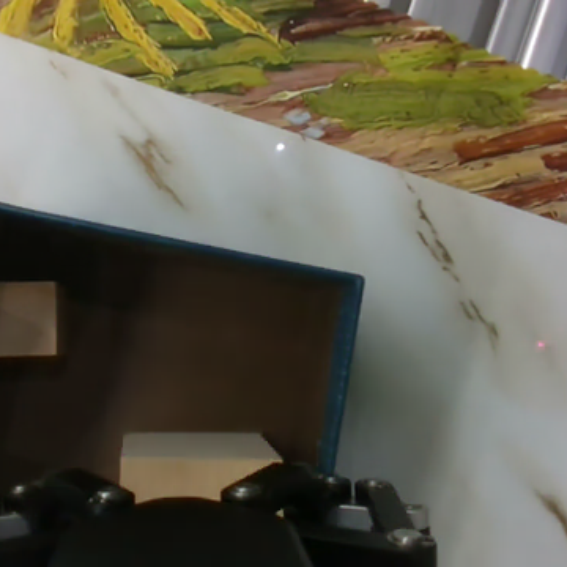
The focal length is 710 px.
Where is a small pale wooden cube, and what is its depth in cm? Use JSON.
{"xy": [19, 315], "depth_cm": 29.5}
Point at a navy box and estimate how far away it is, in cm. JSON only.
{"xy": [208, 329], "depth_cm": 32.0}
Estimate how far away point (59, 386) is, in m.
0.32
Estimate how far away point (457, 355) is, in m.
0.32
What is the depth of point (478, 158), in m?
0.33
